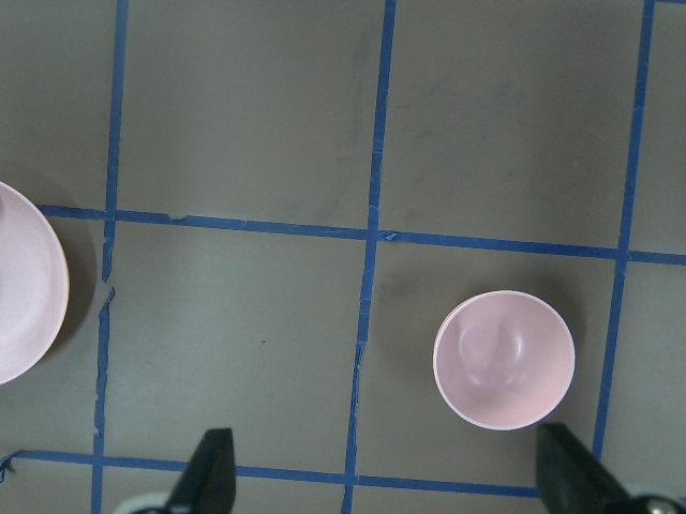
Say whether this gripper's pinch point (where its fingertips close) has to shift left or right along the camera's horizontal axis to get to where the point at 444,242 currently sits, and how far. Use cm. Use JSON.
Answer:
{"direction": "right", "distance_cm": 8.0}

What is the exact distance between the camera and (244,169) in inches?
17.85

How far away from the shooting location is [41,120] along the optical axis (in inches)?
17.70

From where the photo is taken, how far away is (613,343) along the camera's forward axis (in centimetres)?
46.8

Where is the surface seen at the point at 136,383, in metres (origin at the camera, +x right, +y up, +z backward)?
(-0.196, -0.118, -0.469)

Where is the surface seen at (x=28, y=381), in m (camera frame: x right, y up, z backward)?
(-0.299, -0.116, -0.469)

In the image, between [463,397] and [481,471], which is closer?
[463,397]

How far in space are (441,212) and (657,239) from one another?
203 mm

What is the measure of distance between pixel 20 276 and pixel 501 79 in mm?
473

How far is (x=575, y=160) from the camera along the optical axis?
1.487 feet

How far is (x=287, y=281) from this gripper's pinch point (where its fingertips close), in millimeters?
310

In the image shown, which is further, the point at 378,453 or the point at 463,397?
the point at 378,453

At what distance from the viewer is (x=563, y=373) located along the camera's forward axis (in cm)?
42.2

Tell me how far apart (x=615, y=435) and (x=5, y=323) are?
22.98 inches

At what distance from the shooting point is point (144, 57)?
0.446m

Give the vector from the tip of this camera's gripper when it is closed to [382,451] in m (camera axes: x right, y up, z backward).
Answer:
(0.024, -0.126, -0.315)

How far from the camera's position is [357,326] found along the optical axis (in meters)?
0.466

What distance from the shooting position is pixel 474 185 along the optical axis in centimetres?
45.5

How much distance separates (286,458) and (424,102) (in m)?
0.357

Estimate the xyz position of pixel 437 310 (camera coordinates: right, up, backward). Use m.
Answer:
(0.087, -0.048, -0.465)

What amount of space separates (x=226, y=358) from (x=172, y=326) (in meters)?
0.059

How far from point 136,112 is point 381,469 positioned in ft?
1.322

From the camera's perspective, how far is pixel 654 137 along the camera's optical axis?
0.451 m

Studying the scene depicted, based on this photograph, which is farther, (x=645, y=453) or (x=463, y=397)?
(x=645, y=453)

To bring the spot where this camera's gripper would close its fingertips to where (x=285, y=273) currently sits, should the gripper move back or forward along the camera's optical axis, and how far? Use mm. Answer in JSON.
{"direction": "forward", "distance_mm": 300}
